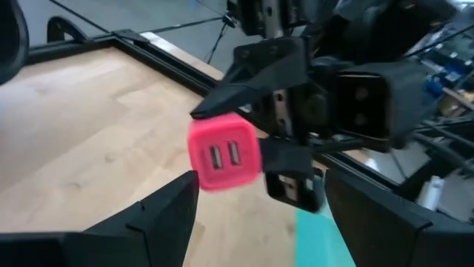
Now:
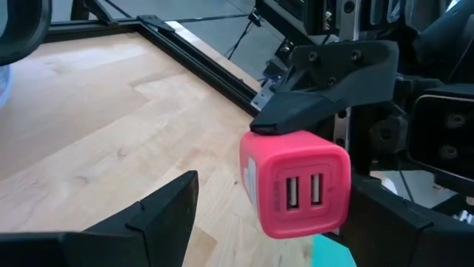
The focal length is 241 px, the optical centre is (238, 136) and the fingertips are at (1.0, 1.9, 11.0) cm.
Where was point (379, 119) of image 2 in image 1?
[307, 98]
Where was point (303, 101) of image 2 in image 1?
[231, 91]
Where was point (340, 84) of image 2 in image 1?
[259, 75]
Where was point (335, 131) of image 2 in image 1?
[277, 112]
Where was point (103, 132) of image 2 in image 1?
[90, 142]
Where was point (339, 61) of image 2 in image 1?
[266, 56]
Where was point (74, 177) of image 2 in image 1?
[67, 184]
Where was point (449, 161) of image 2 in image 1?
[364, 126]
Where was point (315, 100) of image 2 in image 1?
[241, 89]
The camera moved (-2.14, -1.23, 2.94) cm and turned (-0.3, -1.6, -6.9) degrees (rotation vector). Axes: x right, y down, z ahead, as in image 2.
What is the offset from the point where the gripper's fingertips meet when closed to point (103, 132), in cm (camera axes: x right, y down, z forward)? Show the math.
In image 1: (90, 142)
Lens distortion: small
With the camera's turn undone = (90, 142) rotated by (0.3, 1.6, 6.9) degrees = (100, 124)
Shift in y = 124 - 132 = -8 px, too small to triangulate
Depth by eye ≈ 28.4 cm
Right of the camera ≈ -16.1 cm
Down from the camera ≈ -0.5 cm
Offset = (right, down, depth) - fingertips = (-16.1, -0.5, 28.4) - (1.0, 1.9, 11.0) = (-17.1, -2.4, 17.4) cm
Between the fingers? no
